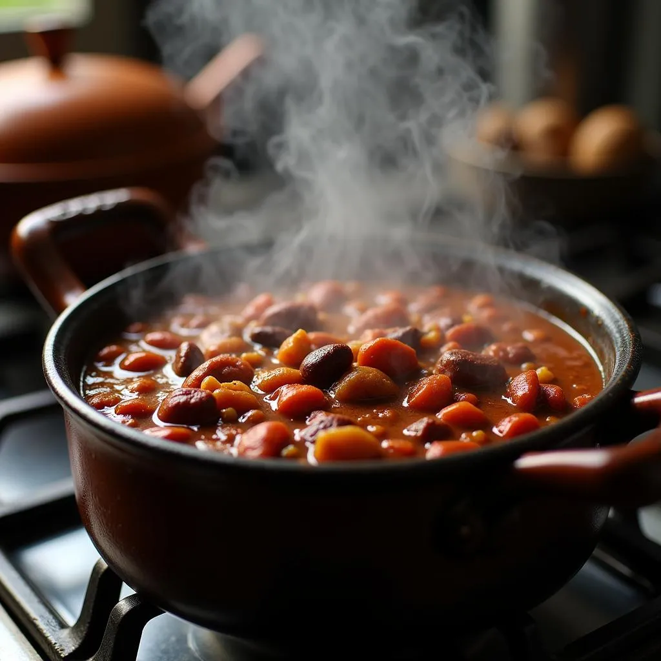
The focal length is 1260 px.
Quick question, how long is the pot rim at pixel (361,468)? About 8in.
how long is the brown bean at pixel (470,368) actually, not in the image About 1in.
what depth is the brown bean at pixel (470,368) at About 20in.
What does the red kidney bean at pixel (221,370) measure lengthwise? About 1in.
